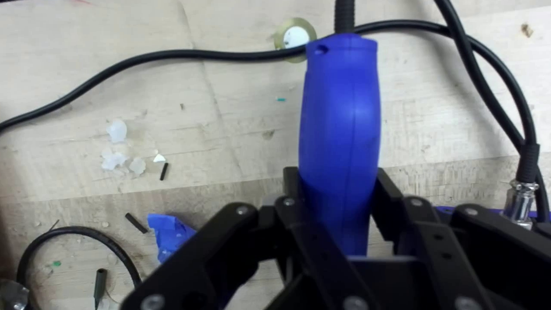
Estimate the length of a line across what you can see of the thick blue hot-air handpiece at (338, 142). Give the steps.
True size ≈ 3.5 cm
Endpoints: (299, 141), (378, 145)
Apparent size = √((378 - 299)² + (145 - 141)²) = 79 px
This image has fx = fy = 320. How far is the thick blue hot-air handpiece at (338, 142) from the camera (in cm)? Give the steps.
Depth = focal length × true size / apparent size = 320 × 3.5 / 79 = 14.2 cm
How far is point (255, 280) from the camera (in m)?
0.259
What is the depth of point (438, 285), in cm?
7.6
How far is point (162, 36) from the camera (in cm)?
20.2
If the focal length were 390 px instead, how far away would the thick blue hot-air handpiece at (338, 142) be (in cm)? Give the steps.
Depth = focal length × true size / apparent size = 390 × 3.5 / 79 = 17.3 cm
